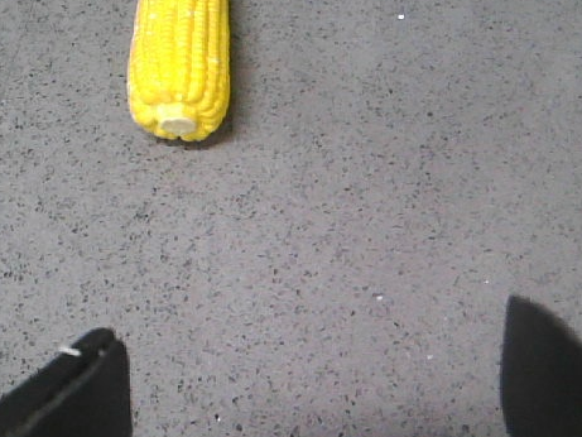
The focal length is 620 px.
the depth at the corn seen at (179,27)? Use a full sentence.
The corn seen at (179,27) has a depth from the camera of 12.4 in.
Depth reading at point (139,225)? Use a full sentence.
Seen from the camera, point (139,225) lies at a depth of 12.0 in.
Please determine whether point (567,431) is closer to the camera than point (415,371). Write 1 for yes and 0 for no.
1
